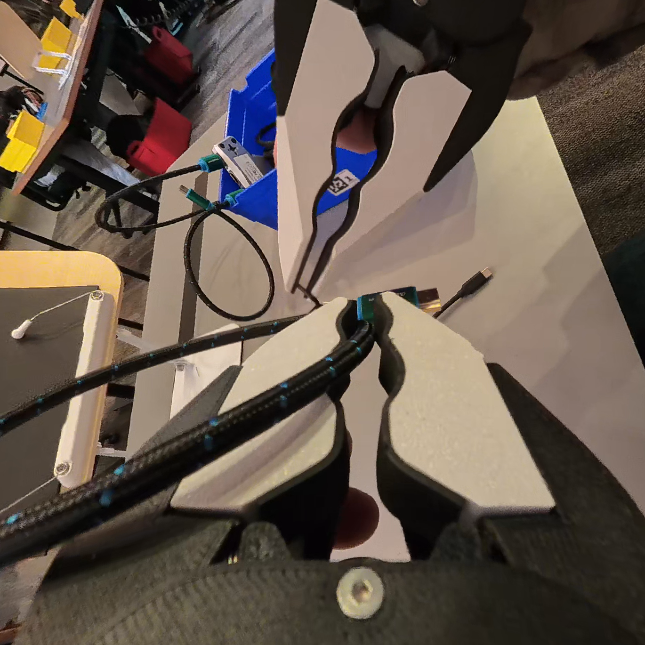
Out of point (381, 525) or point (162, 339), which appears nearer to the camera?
point (381, 525)

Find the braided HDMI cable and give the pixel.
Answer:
[225, 426]

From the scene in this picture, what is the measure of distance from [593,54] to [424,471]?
29.1 cm

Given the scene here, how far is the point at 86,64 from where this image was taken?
7.881 ft

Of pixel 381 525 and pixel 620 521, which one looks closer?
pixel 620 521

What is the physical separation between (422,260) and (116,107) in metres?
3.45

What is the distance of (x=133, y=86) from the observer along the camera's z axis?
3290 mm

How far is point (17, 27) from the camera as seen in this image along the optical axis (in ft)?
7.41

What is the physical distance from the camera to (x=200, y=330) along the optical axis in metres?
0.65

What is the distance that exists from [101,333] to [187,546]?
459 mm

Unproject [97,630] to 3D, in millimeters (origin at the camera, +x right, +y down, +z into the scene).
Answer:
(-28, 40, 52)

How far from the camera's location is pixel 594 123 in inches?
37.89

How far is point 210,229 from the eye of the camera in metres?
0.73

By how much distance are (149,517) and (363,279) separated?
0.39 m

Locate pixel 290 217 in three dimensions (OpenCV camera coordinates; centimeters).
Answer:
(-1.1, -4.0, 14.9)

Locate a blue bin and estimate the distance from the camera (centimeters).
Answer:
(249, 191), 46.9 centimeters

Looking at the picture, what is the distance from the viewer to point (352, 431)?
0.39 meters

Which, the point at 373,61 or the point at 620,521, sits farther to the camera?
the point at 373,61

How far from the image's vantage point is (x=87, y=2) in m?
2.50
